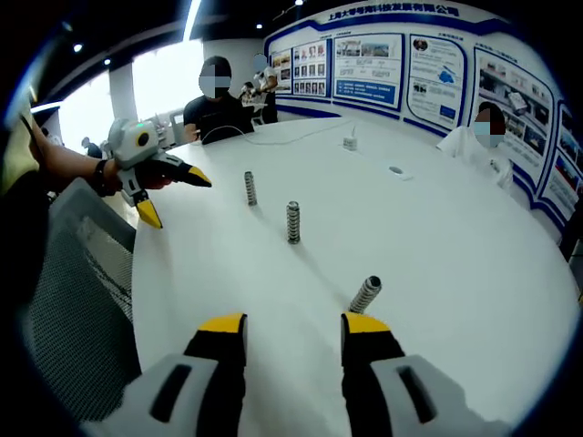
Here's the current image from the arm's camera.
> the spot at pixel (236, 127) further from lens than the spot at pixel (355, 262)
yes
> please estimate depth for the spot at pixel (303, 76)
274.9 centimetres
> Which of the spot at pixel (383, 276) and the spot at pixel (326, 180) is at the greater distance from the camera?
the spot at pixel (326, 180)
> Estimate how far from the lens the spot at pixel (269, 328) is.
16.6 centimetres
